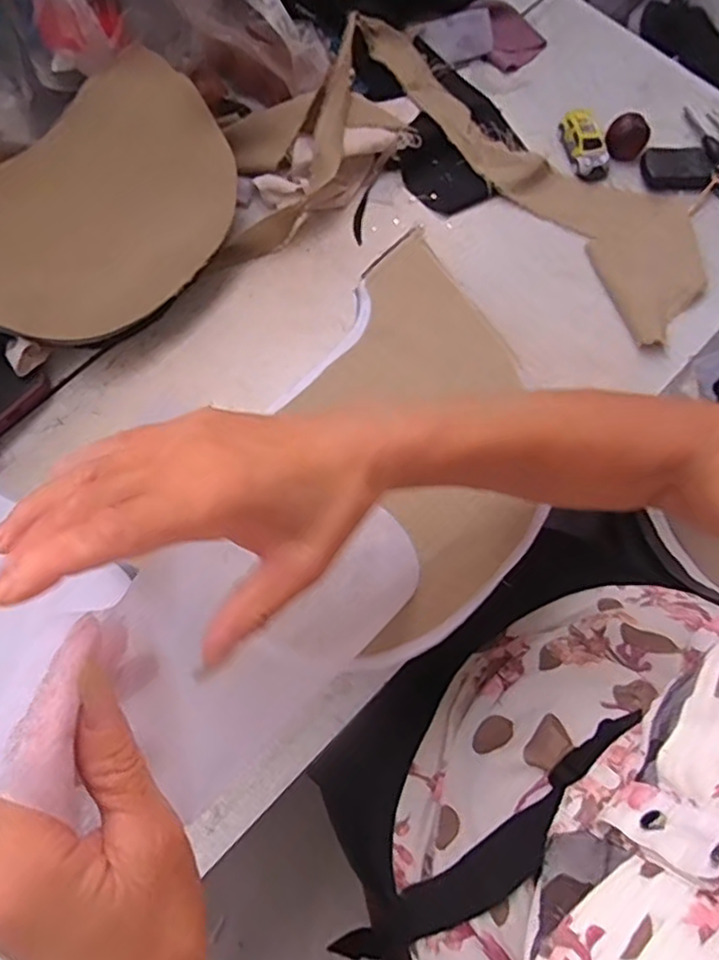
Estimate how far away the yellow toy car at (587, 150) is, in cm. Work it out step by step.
Edges: (570, 111), (601, 180)
Actual span ≈ 6.6 cm
Span in pixels = √((601 - 570)² + (180 - 111)²) = 76 px
Focal length ≈ 640 px
Distance = focal length × actual span / span in pixels = 640 × 6.6 / 76 = 55.6 cm
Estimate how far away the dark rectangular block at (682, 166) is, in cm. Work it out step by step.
Edges: (640, 169), (715, 168)
Actual span ≈ 6.4 cm
Span in pixels = √((715 - 640)² + (169 - 168)²) = 75 px
Distance = focal length × actual span / span in pixels = 640 × 6.4 / 75 = 54.6 cm
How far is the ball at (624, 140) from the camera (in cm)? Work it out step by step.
Edges: (627, 112), (627, 163)
Actual span ≈ 4.5 cm
Span in pixels = 163 - 112 = 51 px
Distance = focal length × actual span / span in pixels = 640 × 4.5 / 51 = 56.5 cm
